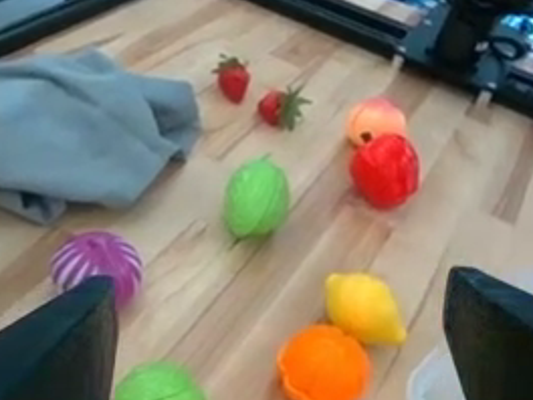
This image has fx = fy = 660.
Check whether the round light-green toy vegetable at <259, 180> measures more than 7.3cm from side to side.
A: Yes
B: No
B

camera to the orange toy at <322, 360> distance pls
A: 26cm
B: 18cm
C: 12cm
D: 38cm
D

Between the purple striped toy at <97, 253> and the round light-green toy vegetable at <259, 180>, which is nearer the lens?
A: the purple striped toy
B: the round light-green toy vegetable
A

